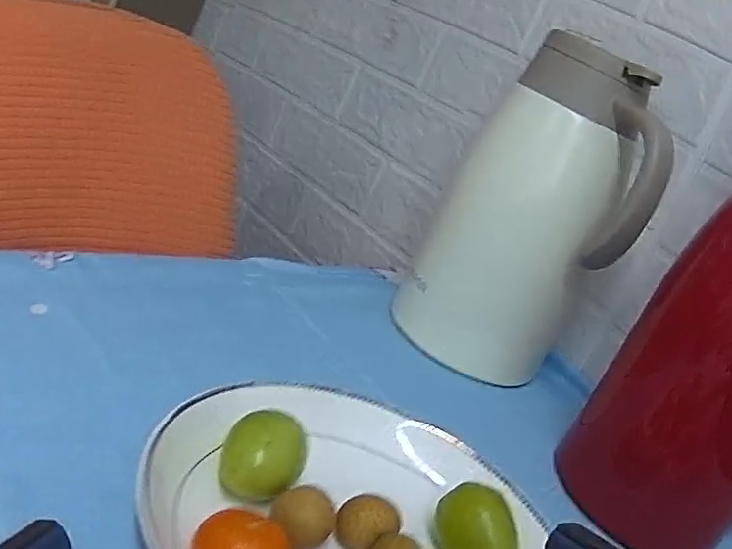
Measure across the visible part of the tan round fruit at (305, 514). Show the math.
Physical span ~ 2.6 cm
Edges: (288, 490), (324, 541)
Apparent span = sqrt((324 - 288)**2 + (541 - 490)**2) = 62 px
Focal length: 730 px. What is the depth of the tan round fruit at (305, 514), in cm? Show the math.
Depth = focal length * physical span / apparent span = 730 * 2.6 / 62 = 30.6 cm
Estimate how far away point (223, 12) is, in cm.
94.2
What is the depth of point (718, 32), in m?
0.454
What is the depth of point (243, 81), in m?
0.906
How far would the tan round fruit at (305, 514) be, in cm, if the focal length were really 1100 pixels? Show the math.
Depth = focal length * physical span / apparent span = 1100 * 2.6 / 62 = 46.1 cm
